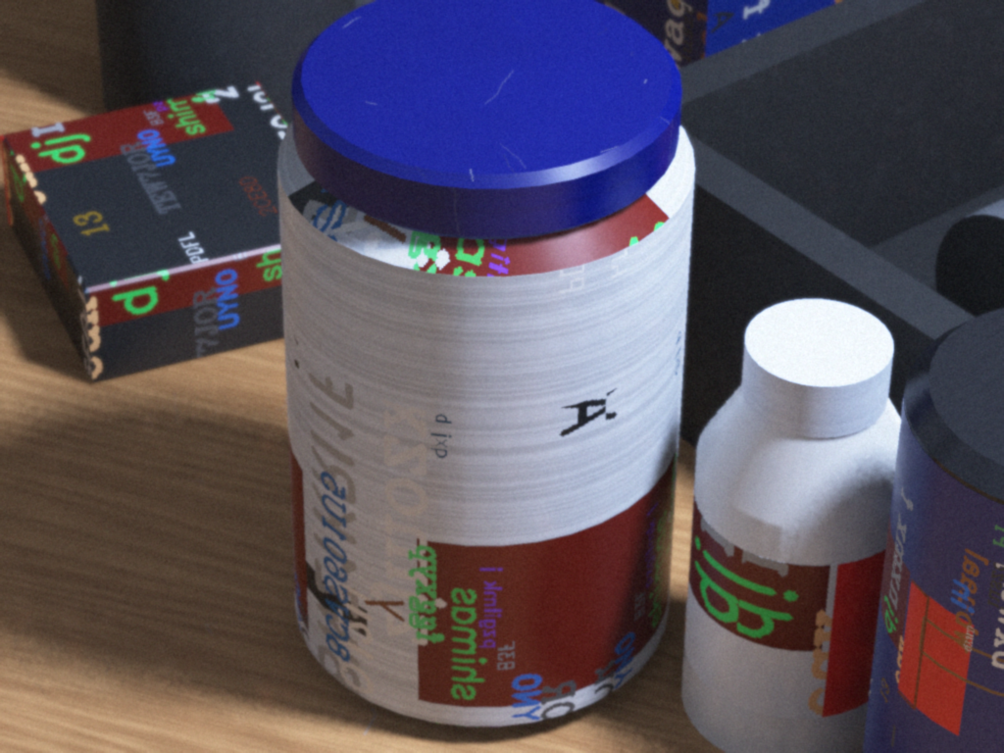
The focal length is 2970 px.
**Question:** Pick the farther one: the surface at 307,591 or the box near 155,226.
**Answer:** Probably the box near 155,226.

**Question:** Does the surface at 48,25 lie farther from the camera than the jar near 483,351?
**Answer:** yes

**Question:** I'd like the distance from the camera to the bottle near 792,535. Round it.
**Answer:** Around 24 in.

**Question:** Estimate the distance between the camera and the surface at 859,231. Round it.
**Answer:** The surface at 859,231 sits about 31 in away.

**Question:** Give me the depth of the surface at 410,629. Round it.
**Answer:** It's about 25 in away.

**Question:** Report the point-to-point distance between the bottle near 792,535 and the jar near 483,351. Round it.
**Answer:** Best guess: 3 in.

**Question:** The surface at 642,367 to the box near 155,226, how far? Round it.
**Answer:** It's about 8 in.

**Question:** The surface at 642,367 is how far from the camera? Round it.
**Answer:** About 24 in from the camera.

